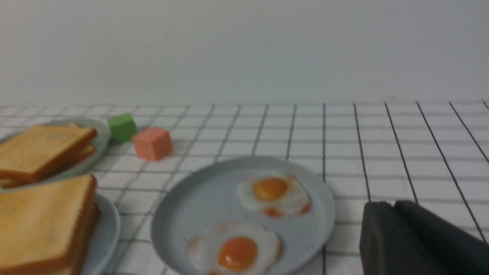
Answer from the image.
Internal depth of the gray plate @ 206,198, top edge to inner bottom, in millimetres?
13 millimeters.
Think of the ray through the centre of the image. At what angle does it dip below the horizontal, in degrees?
31°.
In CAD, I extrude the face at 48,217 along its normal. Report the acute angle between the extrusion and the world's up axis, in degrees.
5°.
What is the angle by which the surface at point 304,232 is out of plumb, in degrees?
87°.
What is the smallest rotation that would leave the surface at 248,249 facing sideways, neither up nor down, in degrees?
73°.
